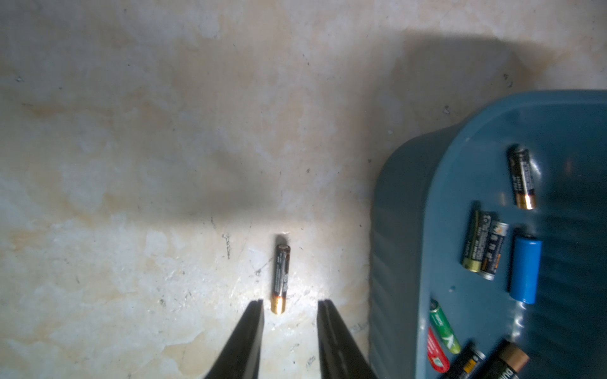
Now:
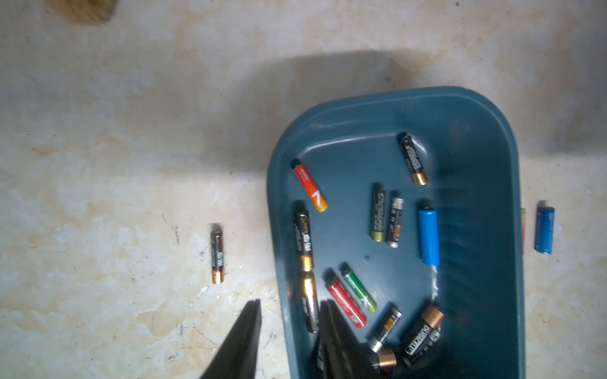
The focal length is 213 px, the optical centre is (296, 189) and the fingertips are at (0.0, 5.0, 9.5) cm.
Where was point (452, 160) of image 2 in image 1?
[572, 184]
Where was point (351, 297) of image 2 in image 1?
[434, 334]
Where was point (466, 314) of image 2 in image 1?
[557, 359]
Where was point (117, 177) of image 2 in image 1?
[152, 161]
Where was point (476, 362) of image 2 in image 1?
out of view
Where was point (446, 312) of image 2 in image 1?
[530, 354]
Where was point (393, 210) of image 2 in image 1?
[494, 236]
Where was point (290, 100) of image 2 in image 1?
[393, 86]
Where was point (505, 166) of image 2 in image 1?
out of view
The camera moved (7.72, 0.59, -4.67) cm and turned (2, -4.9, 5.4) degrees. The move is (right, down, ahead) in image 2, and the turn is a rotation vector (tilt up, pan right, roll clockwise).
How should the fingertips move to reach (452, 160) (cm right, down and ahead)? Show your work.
In image 1: (572, 184)
Lens distortion: small
With the camera's turn undone = (572, 184) rotated by (-2, 4.9, -5.4) degrees = (625, 161)
Disparity in x = 625 − 452 = 173 px
Pixels from centre = 625 − 296 = 329 px
Depth = (focal length × move right − pixels from centre × move ahead) / disparity = (213 × 7.72 − 329 × (-4.67)) / 173 = (1644.36 − (-1536.43)) / 173 = 3180.79 / 173 = 18.4 cm
Right of the camera ≈ 13.6 cm
Down from the camera ≈ -2.4 cm
From the fingertips = (right, down, depth) − fingertips = (13.6, -2.4, 18.4) − (0.0, 5.0, 9.5) = (13.6, -7.4, 8.9) cm
Between the fingers? no
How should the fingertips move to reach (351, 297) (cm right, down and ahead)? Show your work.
In image 1: (434, 334)
Lens distortion: small
With the camera's turn undone = (434, 334) rotated by (-2, 4.9, -5.4) degrees = (480, 339)
Disparity in x = 480 − 351 = 129 px
Pixels from centre = 480 − 296 = 184 px
Depth = (focal length × move right − pixels from centre × move ahead) / disparity = (213 × 7.72 − 184 × (-4.67)) / 129 = (1644.36 − (-859.28)) / 129 = 2503.64 / 129 = 19.4 cm
Right of the camera ≈ 5.1 cm
Down from the camera ≈ 9.2 cm
From the fingertips = (right, down, depth) − fingertips = (5.1, 9.2, 19.4) − (0.0, 5.0, 9.5) = (5.1, 4.2, 9.9) cm
Between the fingers? no
